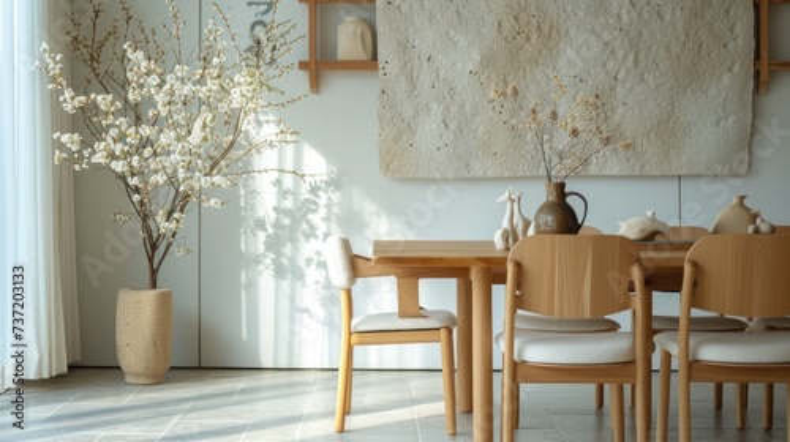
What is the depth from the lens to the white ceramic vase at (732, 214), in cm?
417.6
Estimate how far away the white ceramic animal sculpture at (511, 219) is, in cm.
409.4
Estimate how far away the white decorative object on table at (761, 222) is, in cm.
396.7
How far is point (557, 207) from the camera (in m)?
4.012
